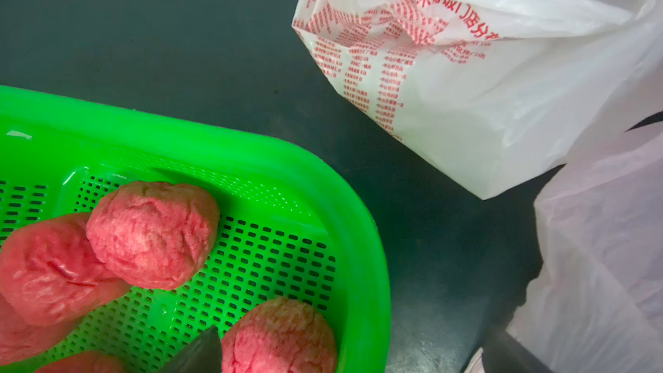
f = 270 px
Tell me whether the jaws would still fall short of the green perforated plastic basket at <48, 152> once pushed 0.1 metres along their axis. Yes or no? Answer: yes
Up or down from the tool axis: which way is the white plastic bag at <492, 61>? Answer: It's up.
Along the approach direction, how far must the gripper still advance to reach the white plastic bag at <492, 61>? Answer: 3.2 inches along the approach axis.
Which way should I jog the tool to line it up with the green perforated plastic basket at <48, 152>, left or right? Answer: Easy: left.
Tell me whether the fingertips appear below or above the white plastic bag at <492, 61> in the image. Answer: In the image, the fingertips are below the white plastic bag at <492, 61>.
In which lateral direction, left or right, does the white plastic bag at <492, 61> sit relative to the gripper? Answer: It's right for the white plastic bag at <492, 61>.
